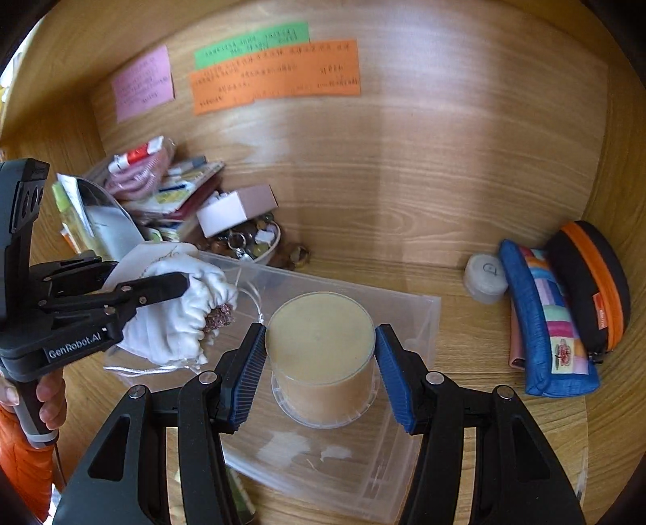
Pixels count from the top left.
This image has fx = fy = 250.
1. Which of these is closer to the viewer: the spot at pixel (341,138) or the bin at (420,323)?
bin at (420,323)
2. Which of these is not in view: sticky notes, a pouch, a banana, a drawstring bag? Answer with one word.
Banana
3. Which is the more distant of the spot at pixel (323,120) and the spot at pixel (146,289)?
spot at pixel (323,120)
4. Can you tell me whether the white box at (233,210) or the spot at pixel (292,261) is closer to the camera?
white box at (233,210)
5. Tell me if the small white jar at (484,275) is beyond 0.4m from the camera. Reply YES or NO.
NO.
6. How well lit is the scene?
brightly and evenly lit
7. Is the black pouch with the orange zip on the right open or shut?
zipped shut
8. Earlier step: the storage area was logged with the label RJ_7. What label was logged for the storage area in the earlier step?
The storage area was logged with the label RJ_7.
